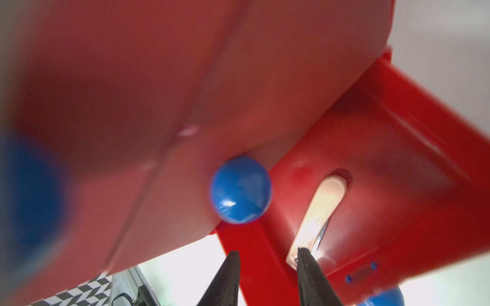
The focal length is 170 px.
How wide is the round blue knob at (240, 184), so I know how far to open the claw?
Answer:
Somewhere near 1.2 inches.
